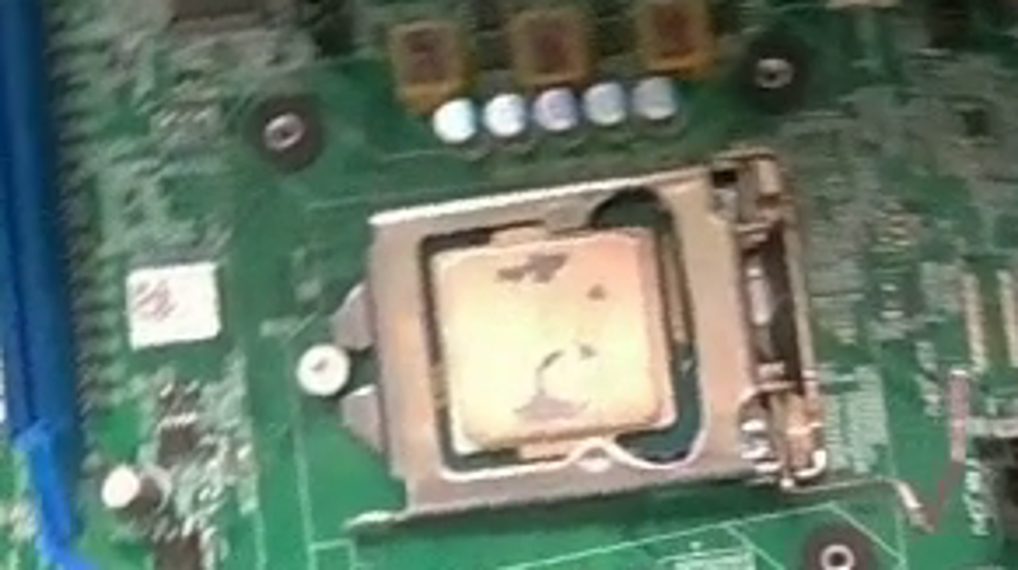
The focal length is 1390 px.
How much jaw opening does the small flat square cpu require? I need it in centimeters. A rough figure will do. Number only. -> 3
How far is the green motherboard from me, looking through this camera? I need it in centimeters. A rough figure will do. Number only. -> 21
